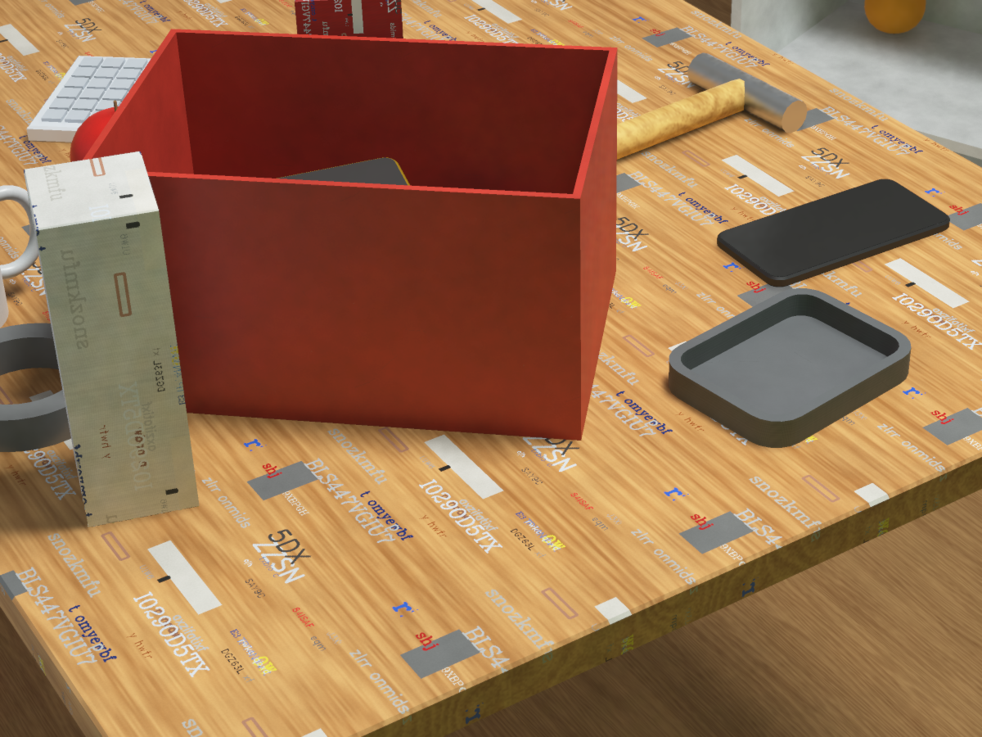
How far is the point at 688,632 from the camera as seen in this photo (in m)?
2.201

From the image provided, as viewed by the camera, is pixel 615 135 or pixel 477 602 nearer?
pixel 477 602

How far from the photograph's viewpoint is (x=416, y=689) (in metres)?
1.072

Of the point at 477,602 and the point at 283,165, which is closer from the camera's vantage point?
the point at 477,602

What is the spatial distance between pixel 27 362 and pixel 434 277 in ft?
0.997

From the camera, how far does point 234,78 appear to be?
1.371 metres

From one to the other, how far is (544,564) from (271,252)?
0.248 meters

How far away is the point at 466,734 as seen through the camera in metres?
2.082

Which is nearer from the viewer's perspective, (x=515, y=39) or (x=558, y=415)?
(x=558, y=415)

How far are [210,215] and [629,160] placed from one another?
1.457ft

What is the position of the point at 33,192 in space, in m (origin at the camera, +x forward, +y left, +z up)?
(1.113, 0.250, 0.096)

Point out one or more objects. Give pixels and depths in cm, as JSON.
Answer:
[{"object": "box", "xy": [114, 336], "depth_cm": 112.8}, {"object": "phone", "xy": [832, 232], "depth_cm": 143.4}]

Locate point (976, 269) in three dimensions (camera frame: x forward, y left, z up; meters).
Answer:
(1.403, -0.335, 0.068)

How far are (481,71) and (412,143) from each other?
75mm

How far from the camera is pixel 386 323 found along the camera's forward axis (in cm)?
122.5

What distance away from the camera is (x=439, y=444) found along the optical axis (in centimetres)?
125.2

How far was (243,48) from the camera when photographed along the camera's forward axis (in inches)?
53.43

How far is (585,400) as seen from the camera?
1261mm
